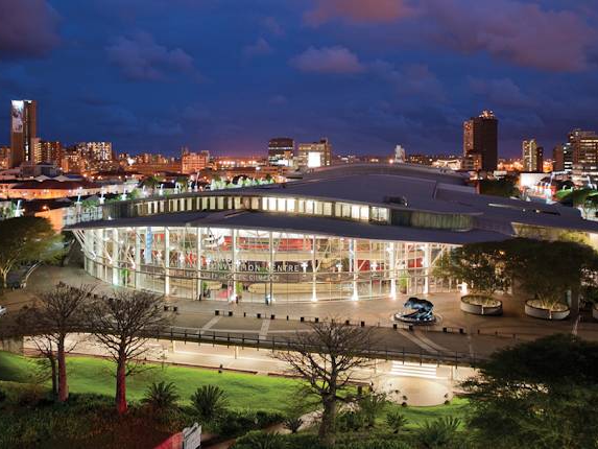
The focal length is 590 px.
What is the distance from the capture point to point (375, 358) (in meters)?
39.6

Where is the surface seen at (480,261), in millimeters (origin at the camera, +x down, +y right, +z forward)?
(3347, 16373, 52956)

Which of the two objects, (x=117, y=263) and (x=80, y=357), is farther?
(x=117, y=263)

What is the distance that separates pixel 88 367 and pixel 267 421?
17.3 meters

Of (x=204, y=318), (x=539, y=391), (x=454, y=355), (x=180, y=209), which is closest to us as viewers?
(x=539, y=391)

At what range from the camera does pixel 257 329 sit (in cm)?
4738

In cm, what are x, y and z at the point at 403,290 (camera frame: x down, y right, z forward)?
(689, 1084, 6103)

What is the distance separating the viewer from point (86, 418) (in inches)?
1224

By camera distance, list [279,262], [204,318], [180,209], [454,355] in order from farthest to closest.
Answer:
[180,209]
[279,262]
[204,318]
[454,355]

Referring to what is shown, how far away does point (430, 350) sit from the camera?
41.4m

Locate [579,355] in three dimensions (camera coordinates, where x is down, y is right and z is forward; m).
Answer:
(5.13, 11.00, 23.00)

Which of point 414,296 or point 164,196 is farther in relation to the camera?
point 164,196

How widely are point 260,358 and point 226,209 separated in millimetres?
30631

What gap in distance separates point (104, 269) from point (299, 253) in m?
23.2

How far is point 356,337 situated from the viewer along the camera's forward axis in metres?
41.2

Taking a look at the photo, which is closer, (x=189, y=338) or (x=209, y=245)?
(x=189, y=338)

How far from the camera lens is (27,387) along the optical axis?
36.4 m

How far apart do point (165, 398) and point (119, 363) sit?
3361 mm

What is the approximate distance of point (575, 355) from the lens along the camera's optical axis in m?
23.2

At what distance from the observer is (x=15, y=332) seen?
3889cm

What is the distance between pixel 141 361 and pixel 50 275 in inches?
1296

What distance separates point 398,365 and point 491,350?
657 cm

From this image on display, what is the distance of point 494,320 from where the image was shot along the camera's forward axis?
50548 millimetres
